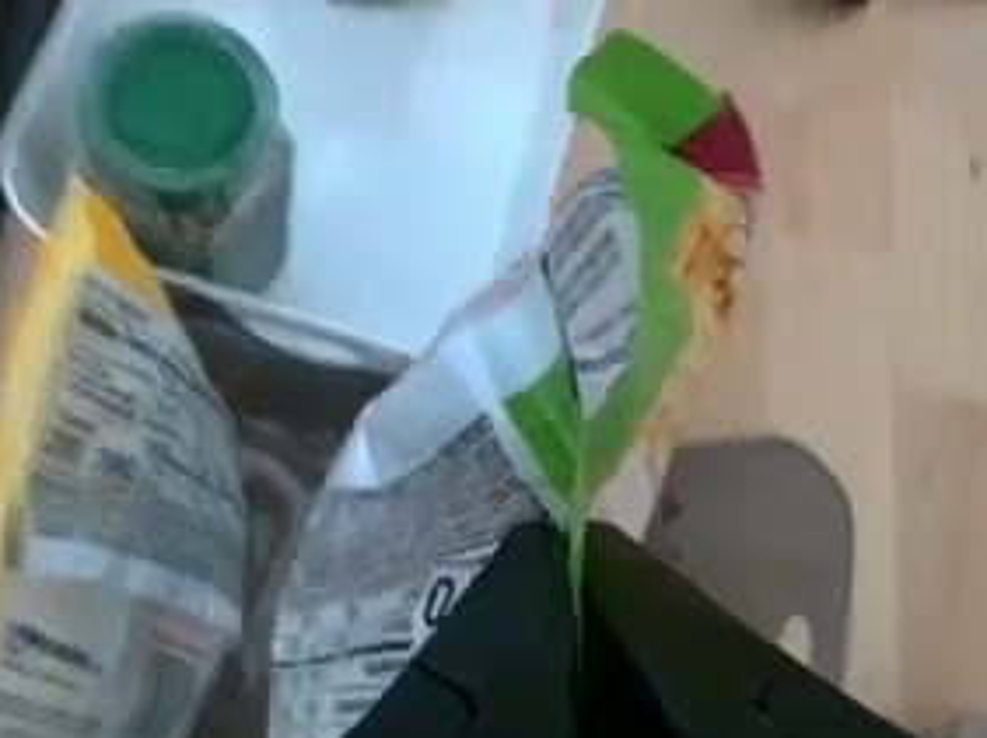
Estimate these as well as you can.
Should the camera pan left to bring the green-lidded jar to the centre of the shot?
yes

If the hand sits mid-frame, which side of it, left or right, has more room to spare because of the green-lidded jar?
right

